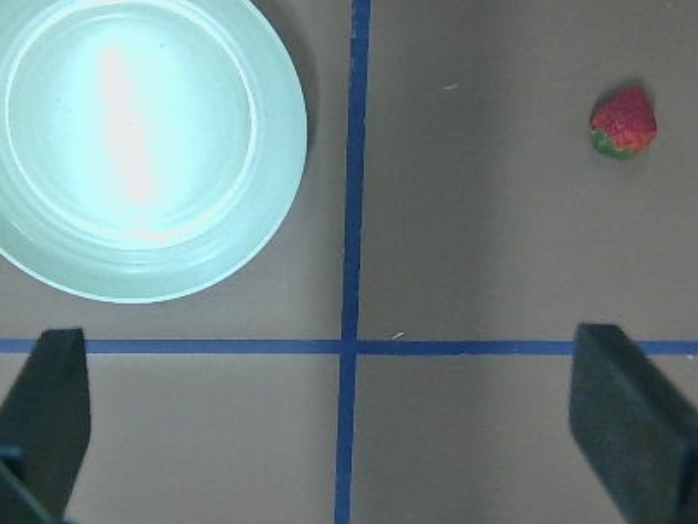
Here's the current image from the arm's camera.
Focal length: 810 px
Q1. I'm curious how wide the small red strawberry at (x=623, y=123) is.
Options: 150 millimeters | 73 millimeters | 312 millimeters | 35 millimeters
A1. 35 millimeters

